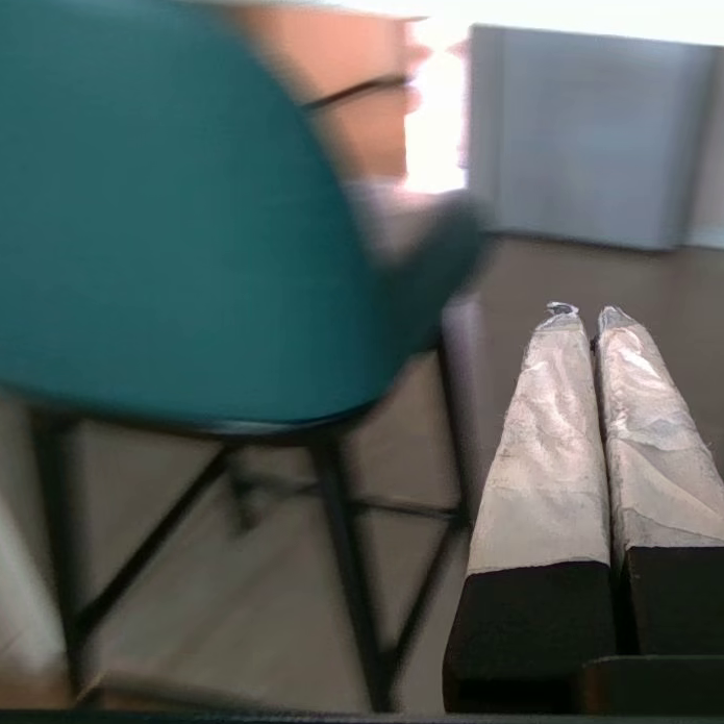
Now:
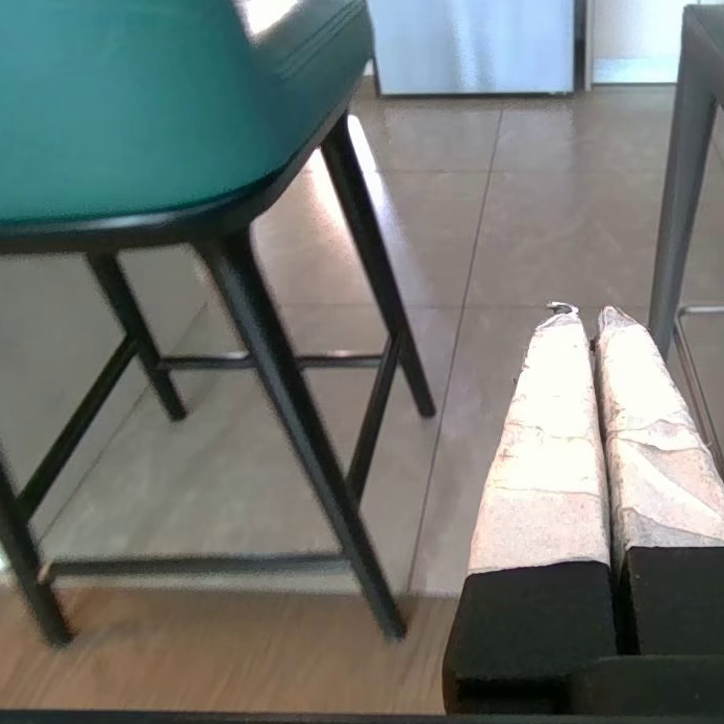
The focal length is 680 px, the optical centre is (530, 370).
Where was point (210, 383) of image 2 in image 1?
[278, 502]
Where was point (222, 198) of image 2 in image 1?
[330, 417]
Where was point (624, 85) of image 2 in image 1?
[719, 251]
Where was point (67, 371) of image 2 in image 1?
[157, 473]
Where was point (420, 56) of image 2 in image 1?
[530, 198]
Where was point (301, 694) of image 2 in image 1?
out of view
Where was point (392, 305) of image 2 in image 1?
[464, 470]
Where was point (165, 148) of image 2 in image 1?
[294, 379]
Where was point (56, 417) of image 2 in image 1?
[138, 516]
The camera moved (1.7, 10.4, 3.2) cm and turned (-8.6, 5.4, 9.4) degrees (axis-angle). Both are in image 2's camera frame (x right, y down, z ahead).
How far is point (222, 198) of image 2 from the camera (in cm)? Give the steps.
In image 1: (330, 417)
Lens distortion: small
Without the rotation = (330, 417) rotated by (8.6, -5.4, -9.4) degrees = (261, 353)
Parallax in y = 353 - 198 = 155 px
Pixels from centre = 353 - 370 = -17 px
Depth = (focal length · move down - pixels from centre · move ahead) / parallax = (680 · 10.4 - (-17) · 3.2) / 155 = (7072 - (-54.4)) / 155 = 7126.4 / 155 = 46.0 cm
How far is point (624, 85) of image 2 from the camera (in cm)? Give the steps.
In image 1: (719, 251)
Lens distortion: small
Without the rotation = (719, 251) rotated by (8.6, -5.4, -9.4) degrees = (627, 121)
Parallax in y = 121 - 85 = 36 px
Pixels from centre = 121 - 370 = -249 px
Depth = (focal length · move down - pixels from centre · move ahead) / parallax = (680 · 10.4 - (-249) · 3.2) / 36 = (7072 - (-796.8)) / 36 = 7868.8 / 36 = 218.6 cm
